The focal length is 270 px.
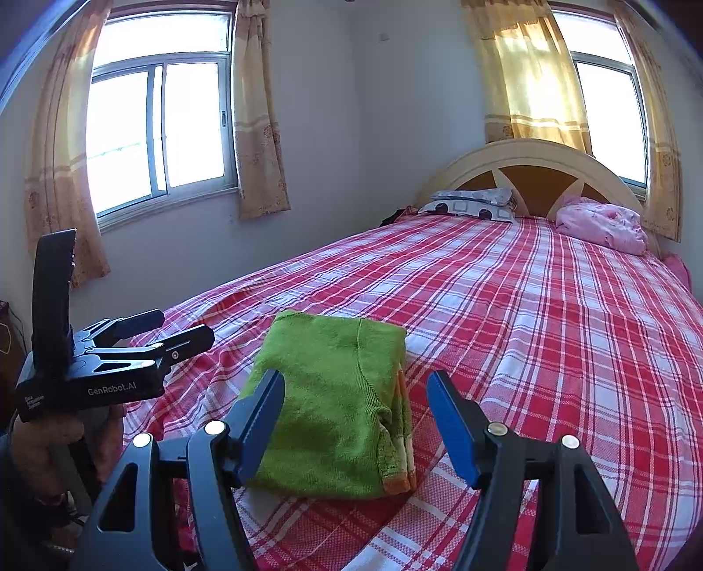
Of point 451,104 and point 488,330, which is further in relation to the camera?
point 451,104

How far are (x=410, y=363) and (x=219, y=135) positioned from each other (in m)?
1.728

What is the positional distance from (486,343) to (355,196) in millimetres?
1977

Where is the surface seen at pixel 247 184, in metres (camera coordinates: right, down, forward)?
(-0.606, -0.676, 1.351)

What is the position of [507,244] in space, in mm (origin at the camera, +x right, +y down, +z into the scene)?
(570, -216, 868)

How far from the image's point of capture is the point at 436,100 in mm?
1522

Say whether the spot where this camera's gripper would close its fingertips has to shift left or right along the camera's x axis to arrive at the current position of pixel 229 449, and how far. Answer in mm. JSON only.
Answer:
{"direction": "left", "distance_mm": 41}

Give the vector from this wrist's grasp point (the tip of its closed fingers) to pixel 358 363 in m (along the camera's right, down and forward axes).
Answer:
(0.004, 0.031, 0.166)

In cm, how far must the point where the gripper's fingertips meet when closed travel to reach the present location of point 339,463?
12.0

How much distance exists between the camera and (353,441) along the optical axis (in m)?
0.209

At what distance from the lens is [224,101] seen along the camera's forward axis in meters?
1.203

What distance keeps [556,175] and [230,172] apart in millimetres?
2034

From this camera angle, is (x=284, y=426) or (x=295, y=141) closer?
(x=284, y=426)

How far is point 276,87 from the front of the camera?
4.242 feet

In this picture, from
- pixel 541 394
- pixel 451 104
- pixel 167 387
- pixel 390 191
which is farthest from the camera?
pixel 390 191

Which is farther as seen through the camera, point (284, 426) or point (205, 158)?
point (205, 158)

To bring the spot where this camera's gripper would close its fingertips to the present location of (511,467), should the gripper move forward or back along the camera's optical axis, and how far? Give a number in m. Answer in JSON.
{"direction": "back", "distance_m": 0.074}

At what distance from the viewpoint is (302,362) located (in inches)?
11.92

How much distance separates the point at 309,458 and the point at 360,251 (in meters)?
0.740

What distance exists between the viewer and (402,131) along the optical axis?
5.899 ft

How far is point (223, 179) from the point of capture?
1392 millimetres

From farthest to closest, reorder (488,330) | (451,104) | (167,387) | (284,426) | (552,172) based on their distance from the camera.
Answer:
1. (451,104)
2. (552,172)
3. (488,330)
4. (167,387)
5. (284,426)

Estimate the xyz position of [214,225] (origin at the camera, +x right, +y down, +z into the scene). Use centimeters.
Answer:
(-80.7, -44.6, 136.8)

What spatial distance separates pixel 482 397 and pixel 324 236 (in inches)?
71.19

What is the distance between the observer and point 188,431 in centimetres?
26.1

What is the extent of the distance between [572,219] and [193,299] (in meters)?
1.660

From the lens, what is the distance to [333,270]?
0.743 meters
